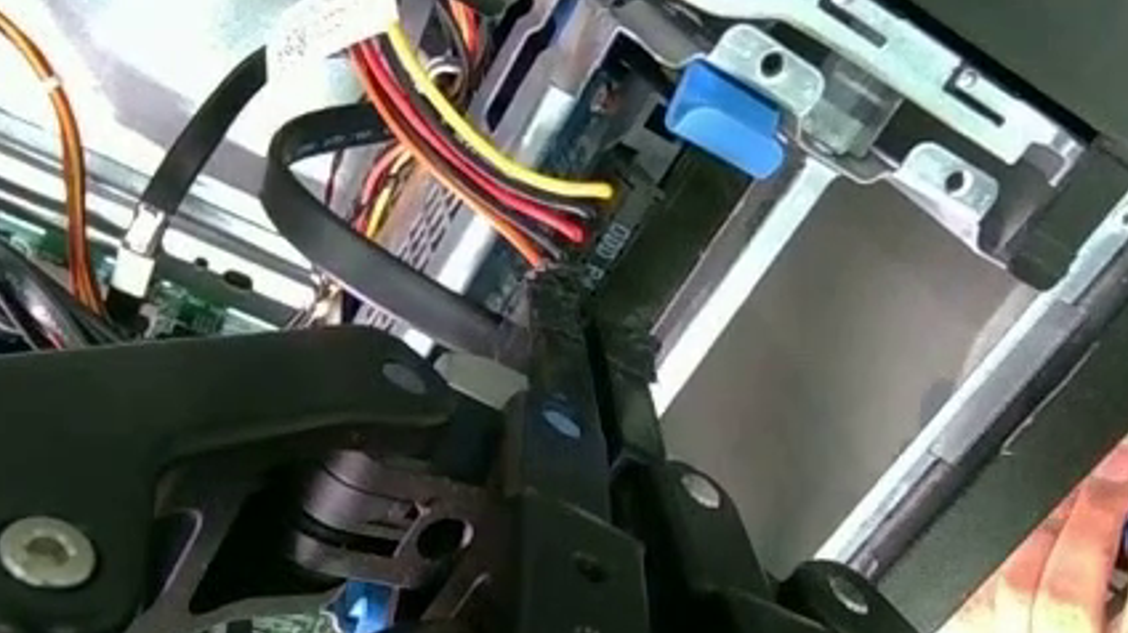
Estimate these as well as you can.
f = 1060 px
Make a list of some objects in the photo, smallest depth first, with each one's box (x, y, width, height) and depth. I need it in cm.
1. multicolored wire bundle: [351, 0, 264, 269], 15.4 cm
2. black flat cable: [261, 104, 242, 252], 15.8 cm
3. black flat cable: [138, 48, 128, 170], 24.4 cm

